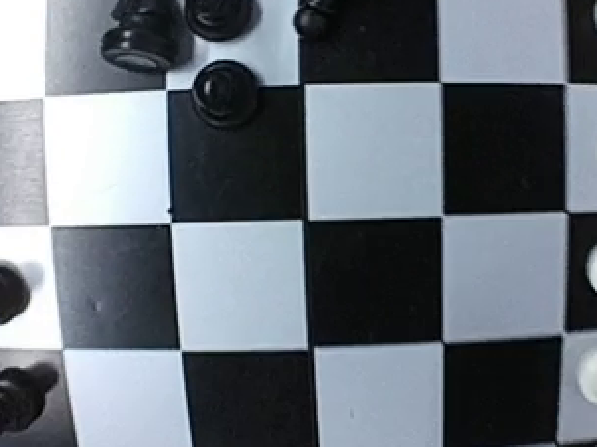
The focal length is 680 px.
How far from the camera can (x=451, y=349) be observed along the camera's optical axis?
0.163m

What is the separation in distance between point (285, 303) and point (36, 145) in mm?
73

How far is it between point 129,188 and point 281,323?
0.049 metres

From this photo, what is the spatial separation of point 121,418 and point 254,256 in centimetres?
5.6

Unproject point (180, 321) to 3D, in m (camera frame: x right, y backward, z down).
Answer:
(-0.029, -0.164, 0.024)

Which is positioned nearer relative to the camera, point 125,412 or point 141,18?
point 141,18

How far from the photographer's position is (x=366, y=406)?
16.6cm

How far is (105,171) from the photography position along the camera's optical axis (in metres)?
0.160

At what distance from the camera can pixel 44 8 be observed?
155 millimetres

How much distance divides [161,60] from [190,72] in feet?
0.042

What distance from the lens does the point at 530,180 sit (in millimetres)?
157

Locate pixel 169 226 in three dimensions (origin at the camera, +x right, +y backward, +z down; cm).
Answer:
(-3.1, -16.1, 0.1)

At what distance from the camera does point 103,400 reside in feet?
0.552

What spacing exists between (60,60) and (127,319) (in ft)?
0.215

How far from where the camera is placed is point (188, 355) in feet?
0.543

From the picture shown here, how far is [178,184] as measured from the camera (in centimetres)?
16.0

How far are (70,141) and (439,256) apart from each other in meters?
0.094

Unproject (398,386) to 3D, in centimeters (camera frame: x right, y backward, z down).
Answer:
(2.4, -16.5, 4.1)

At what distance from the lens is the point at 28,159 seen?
0.526 feet

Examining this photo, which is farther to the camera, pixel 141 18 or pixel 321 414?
pixel 321 414
